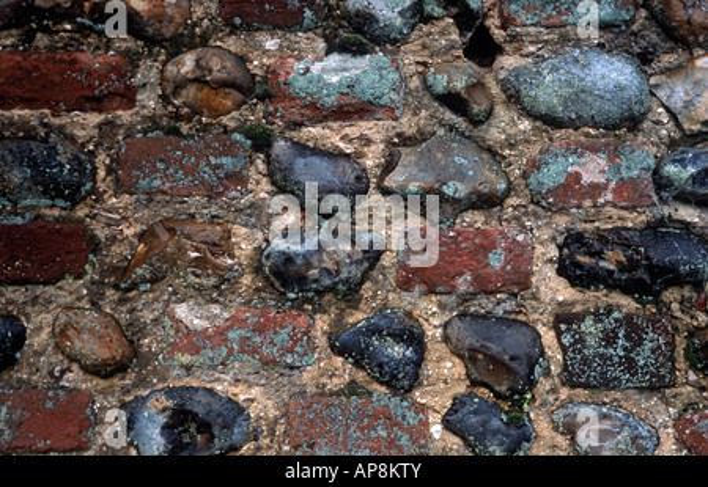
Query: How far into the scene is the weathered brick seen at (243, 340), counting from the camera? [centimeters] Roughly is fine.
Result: 79 centimeters
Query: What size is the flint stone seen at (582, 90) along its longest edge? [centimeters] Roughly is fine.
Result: 12 centimeters
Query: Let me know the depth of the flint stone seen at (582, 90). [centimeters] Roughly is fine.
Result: 81 centimeters
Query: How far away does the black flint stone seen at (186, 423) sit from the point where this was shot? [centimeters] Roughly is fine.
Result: 78 centimeters
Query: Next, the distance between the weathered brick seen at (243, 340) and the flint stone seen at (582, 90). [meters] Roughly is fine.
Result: 0.35 meters
